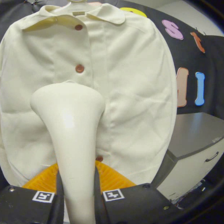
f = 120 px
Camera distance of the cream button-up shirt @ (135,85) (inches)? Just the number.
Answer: 7.6
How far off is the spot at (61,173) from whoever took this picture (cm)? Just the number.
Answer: 9.2
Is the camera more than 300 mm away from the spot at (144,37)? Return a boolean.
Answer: False
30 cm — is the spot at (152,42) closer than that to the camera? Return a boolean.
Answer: True
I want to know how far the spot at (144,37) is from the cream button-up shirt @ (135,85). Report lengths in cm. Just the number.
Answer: 13.3
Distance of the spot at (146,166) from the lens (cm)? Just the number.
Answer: 21.2
